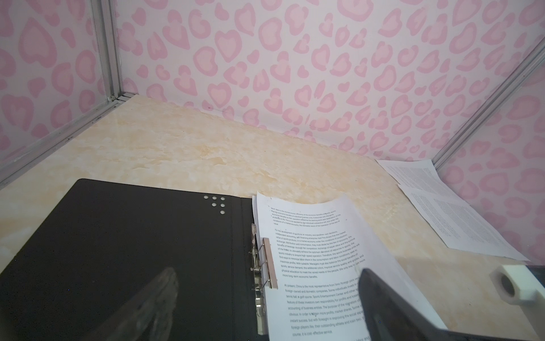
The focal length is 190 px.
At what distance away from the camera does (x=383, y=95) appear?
2.096ft

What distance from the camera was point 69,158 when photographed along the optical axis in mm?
318

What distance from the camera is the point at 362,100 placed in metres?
0.643

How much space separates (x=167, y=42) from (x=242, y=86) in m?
0.225

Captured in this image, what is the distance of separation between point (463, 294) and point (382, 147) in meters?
0.507

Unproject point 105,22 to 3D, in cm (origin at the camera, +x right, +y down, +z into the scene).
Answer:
(-38.7, -33.6, 46.1)

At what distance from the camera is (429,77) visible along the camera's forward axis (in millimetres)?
618

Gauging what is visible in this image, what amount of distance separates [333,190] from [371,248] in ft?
0.498

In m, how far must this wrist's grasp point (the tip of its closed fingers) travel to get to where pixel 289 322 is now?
0.187

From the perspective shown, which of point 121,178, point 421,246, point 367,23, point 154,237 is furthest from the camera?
point 367,23

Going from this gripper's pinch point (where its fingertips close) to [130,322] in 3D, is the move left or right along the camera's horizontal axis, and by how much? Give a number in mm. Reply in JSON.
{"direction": "left", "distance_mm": 45}

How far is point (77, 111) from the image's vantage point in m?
0.464

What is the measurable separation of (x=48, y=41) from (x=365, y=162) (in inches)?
33.84

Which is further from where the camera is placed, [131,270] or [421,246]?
[421,246]

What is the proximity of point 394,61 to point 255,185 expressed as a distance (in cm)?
57.2

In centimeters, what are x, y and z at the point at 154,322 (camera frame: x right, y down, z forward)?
(-4.6, 6.0, 7.9)

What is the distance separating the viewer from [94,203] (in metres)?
0.271

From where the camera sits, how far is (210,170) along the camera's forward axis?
40.1 centimetres

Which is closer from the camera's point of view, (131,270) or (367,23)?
(131,270)

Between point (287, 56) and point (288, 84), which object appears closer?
point (287, 56)

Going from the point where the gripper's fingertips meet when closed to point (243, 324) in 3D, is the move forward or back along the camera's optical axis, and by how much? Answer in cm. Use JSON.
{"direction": "forward", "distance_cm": 12.4}

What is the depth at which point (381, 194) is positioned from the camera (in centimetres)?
54.6

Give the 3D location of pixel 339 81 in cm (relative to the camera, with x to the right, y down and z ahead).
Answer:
(23.6, -26.4, 60.6)

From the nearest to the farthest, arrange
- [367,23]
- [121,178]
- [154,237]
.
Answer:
[154,237], [121,178], [367,23]

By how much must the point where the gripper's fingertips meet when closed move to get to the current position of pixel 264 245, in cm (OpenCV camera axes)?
(-0.1, 5.3, 18.5)

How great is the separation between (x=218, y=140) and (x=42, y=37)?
36.2 cm

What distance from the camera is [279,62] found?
56.5cm
